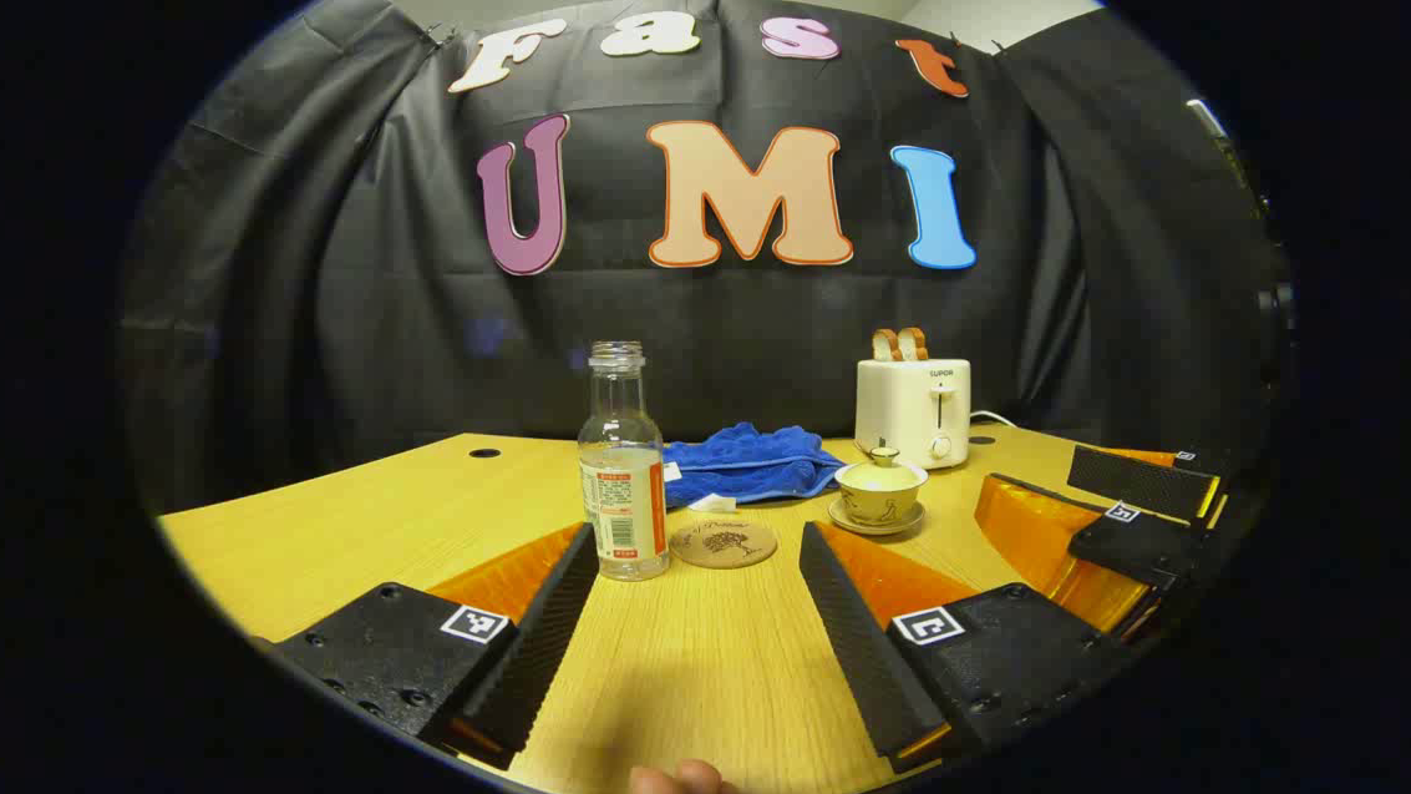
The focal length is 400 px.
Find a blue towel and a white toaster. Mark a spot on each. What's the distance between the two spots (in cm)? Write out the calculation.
Blue towel: pixel (749, 465), depth: about 44.8 cm
White toaster: pixel (909, 390), depth: about 45.1 cm
Difference in the image plane: about 22.7 cm
Depth difference = 45.1 - 44.8 = 0.3 cm
Distance = sqrt(difference in the image plane^2 + depth difference^2) = sqrt(22.7^2 + 0.3^2) = 22.7 cm
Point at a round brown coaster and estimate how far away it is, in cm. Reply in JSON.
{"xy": [716, 544], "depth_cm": 32.3}
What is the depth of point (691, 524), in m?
0.372
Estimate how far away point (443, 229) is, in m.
0.656
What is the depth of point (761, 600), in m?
0.236
